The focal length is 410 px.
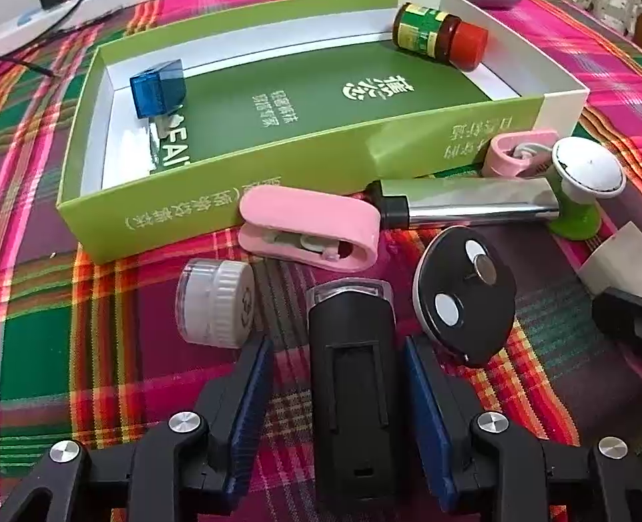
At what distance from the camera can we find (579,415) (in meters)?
0.110

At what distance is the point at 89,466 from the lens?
6.6 centimetres

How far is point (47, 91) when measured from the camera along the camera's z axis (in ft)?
0.792

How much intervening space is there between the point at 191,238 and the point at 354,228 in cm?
6.6

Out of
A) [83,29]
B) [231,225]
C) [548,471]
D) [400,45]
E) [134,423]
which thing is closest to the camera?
[548,471]

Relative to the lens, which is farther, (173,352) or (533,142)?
(533,142)

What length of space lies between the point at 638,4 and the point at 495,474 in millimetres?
1107

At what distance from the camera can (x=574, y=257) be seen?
14.6cm

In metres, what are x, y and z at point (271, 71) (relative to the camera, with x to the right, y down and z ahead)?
(-0.030, -0.111, 0.224)

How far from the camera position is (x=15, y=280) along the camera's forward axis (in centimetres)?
14.6

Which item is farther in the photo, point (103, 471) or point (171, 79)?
point (171, 79)

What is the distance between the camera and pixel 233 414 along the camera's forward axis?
0.272ft

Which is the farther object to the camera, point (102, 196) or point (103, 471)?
point (102, 196)

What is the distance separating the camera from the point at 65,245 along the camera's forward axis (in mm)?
156

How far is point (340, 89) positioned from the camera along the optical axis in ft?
0.694

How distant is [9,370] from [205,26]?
0.214 m

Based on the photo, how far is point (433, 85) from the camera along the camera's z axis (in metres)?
0.214

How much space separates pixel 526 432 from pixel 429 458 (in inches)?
0.87

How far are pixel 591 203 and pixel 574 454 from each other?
108 millimetres

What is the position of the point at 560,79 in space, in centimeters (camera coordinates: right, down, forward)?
(12.6, -9.5, 17.5)

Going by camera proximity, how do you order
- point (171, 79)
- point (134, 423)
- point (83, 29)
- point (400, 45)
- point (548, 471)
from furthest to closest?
point (83, 29) > point (400, 45) > point (171, 79) > point (134, 423) > point (548, 471)

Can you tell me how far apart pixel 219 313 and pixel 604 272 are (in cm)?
13.3

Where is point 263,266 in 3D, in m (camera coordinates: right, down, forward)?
(-0.021, 0.002, 0.148)
